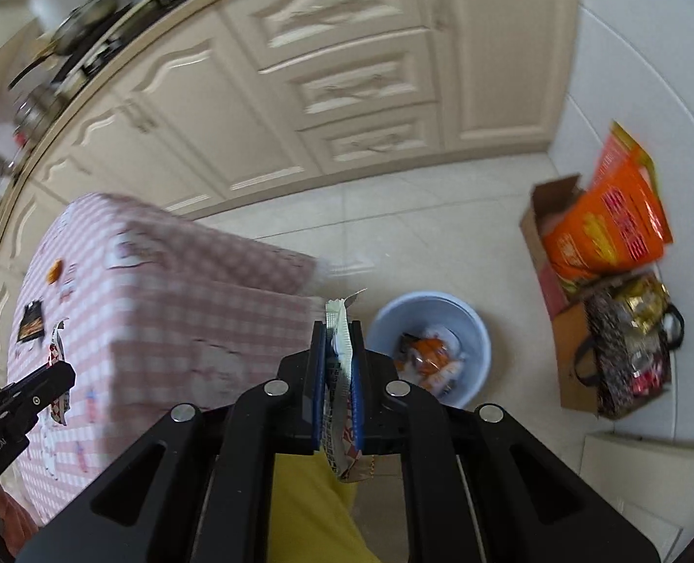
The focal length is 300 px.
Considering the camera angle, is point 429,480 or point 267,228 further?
point 267,228

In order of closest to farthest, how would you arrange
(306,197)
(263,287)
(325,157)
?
1. (263,287)
2. (325,157)
3. (306,197)

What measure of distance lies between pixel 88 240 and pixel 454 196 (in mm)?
947

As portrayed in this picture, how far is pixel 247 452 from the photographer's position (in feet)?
0.175

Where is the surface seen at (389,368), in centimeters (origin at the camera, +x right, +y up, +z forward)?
(1.4, -2.8, 9.5)

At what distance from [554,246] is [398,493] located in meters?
0.776

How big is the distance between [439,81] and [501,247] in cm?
50.2

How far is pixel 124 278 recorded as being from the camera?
0.665 ft

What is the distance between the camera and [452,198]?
902 millimetres

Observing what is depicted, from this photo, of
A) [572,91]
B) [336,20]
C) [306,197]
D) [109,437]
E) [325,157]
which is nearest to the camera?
[109,437]

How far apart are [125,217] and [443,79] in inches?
28.98

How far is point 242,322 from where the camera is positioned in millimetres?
309

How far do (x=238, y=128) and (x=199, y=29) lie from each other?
0.336 meters

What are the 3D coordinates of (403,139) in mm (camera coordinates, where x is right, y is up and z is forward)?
(173, 421, 821)

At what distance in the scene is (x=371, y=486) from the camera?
2.317 feet

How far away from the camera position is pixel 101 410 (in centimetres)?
15.9

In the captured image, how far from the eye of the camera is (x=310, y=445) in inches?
2.60

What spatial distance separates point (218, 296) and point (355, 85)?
0.624 m

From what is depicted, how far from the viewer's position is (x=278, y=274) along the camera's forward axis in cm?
41.5

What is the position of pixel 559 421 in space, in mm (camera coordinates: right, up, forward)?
(583, -401, 609)

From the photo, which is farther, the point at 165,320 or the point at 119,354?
the point at 165,320

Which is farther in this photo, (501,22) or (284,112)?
(284,112)

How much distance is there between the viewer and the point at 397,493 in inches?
26.78
